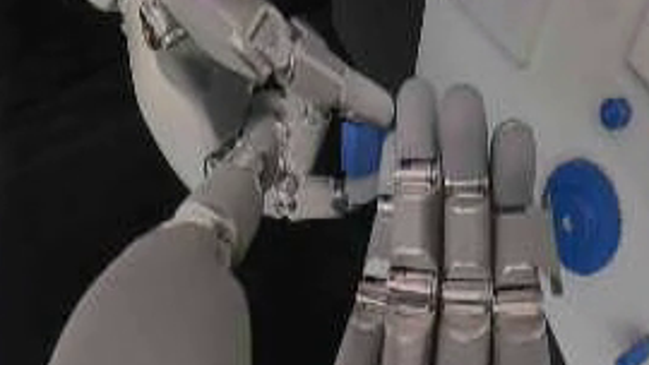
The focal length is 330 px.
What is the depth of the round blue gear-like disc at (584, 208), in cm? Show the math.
True span ≈ 6.0 cm
Endpoints: (575, 158), (596, 272)
Span in the image = √((596 - 575)² + (272 - 158)²) = 116 px
Depth = focal length × true span / span in the image = 330 × 6.0 / 116 = 17.1 cm
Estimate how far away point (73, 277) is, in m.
0.748
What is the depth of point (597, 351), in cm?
17.6
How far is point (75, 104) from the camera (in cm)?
112.6
